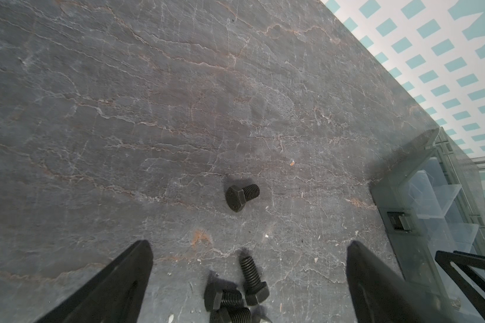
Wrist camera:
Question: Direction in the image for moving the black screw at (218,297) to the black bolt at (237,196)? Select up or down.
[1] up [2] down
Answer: 1

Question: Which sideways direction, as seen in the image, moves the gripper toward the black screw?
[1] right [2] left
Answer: 2

